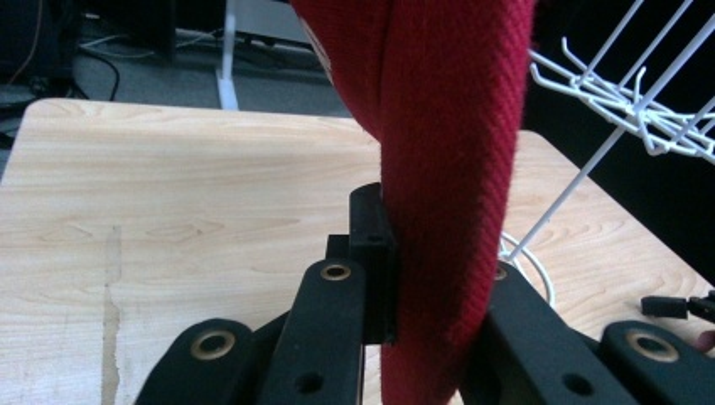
Query: How much farther away does pixel (299, 86) sit than pixel (714, 184) in m?
Result: 0.862
Query: How much farther away does pixel (267, 81) sit than pixel (324, 221) in m?
Result: 1.395
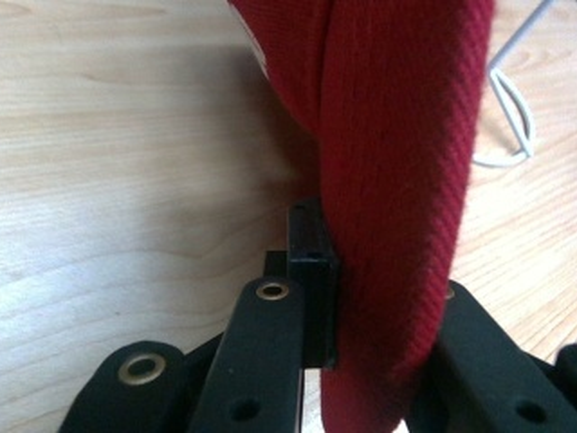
Query: How much farther away does pixel (168, 224) sit than pixel (354, 127) in m?
Result: 0.101
